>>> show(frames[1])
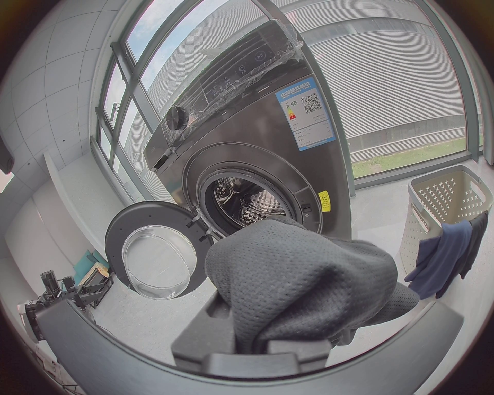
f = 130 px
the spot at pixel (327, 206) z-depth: 27 cm
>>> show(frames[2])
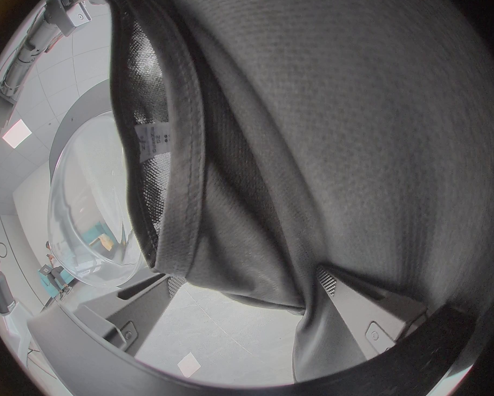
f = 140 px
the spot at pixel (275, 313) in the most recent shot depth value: 33 cm
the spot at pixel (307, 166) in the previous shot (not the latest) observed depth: 24 cm
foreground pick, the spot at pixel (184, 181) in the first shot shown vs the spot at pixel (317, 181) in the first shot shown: the spot at pixel (317, 181) in the first shot shown
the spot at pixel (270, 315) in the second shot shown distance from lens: 32 cm
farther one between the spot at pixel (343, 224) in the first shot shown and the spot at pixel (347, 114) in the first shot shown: the spot at pixel (347, 114) in the first shot shown
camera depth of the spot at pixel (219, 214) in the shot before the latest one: 53 cm
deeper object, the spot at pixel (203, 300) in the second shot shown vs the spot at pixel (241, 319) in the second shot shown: the spot at pixel (203, 300) in the second shot shown
